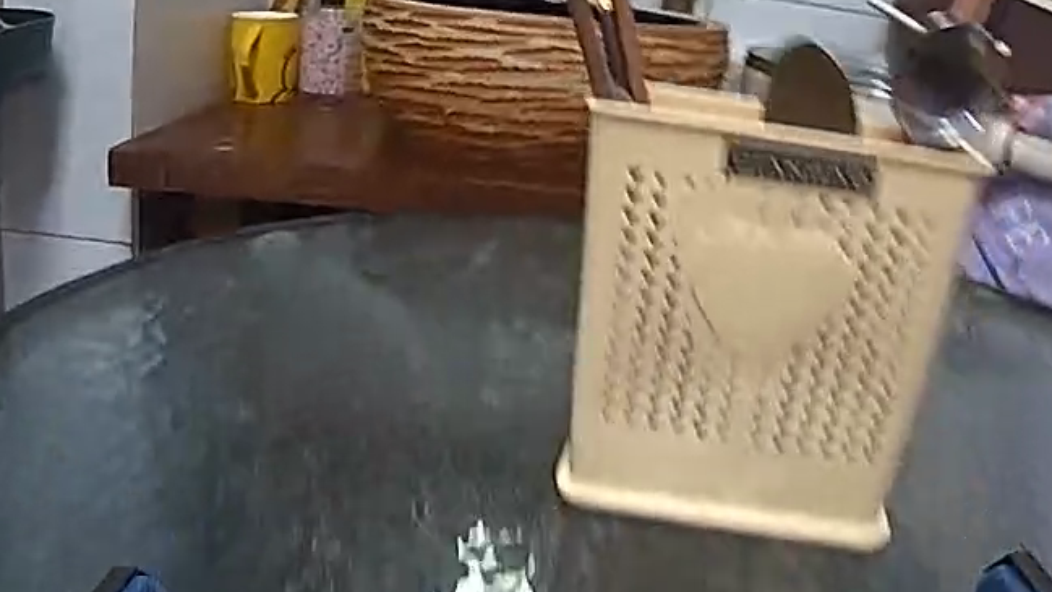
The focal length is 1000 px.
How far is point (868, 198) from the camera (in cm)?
33.0
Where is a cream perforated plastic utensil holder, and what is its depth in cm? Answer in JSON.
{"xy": [761, 307], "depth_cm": 34.9}
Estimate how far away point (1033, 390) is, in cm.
55.3
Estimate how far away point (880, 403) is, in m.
0.357
